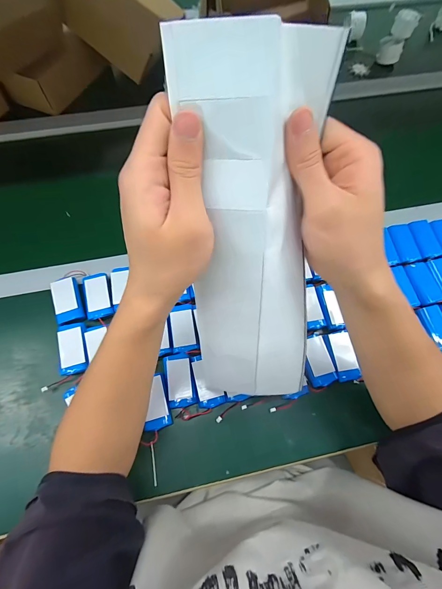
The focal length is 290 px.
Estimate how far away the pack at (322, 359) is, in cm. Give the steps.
Opposite edges: (308, 337), (326, 386)
True size ≈ 7.3 cm
Size in pixels = sqrt((326 - 308)^2 + (386 - 337)^2) = 52 px
Depth = focal length * true size / size in pixels = 290 * 7.3 / 52 = 40.7 cm
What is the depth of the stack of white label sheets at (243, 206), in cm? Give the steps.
Opposite edges: (253, 16), (253, 396)
True size ≈ 29.9 cm
Size in pixels = 396 - 16 = 380 px
Depth = focal length * true size / size in pixels = 290 * 29.9 / 380 = 22.8 cm
